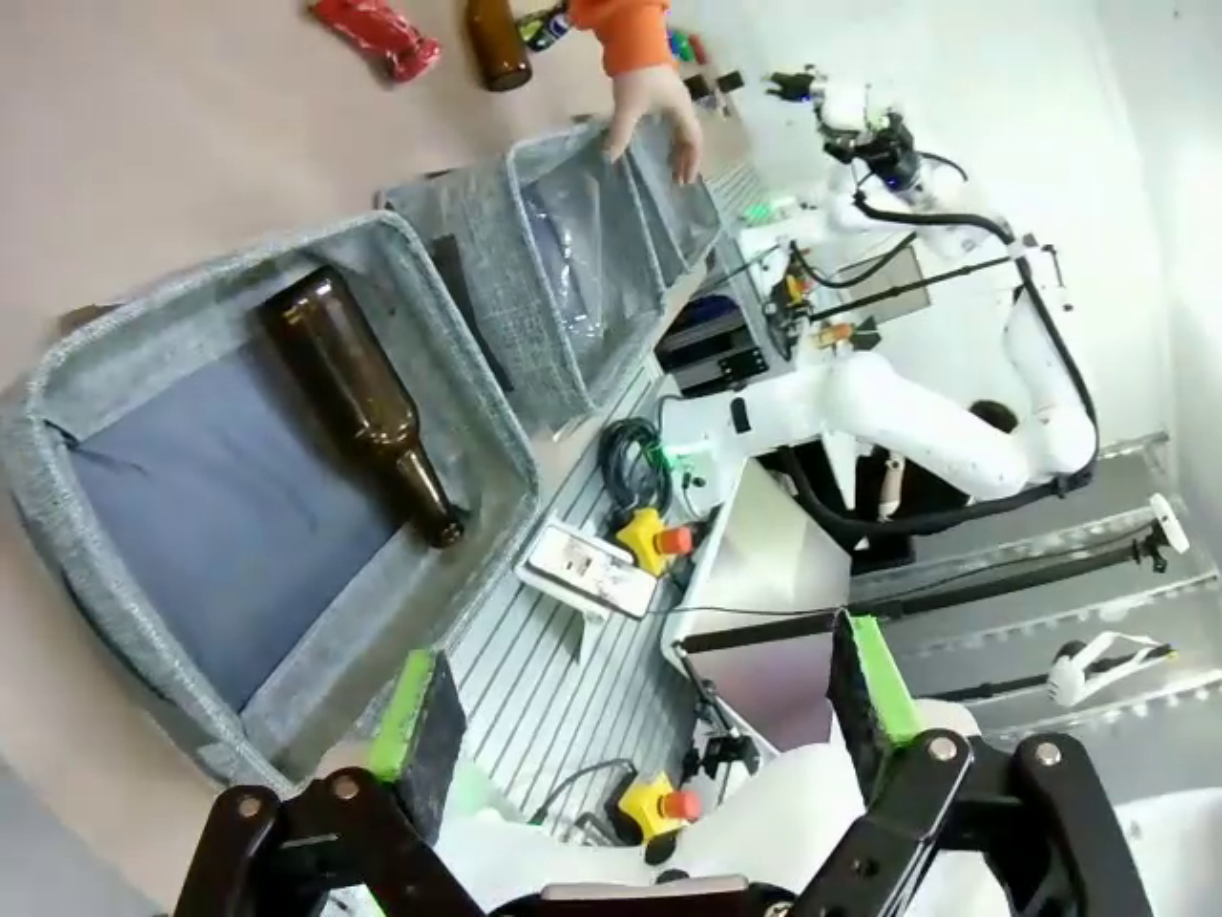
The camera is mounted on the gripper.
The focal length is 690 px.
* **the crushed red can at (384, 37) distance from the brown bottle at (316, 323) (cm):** 30.8
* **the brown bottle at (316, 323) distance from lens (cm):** 36.5
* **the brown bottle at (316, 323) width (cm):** 5.1
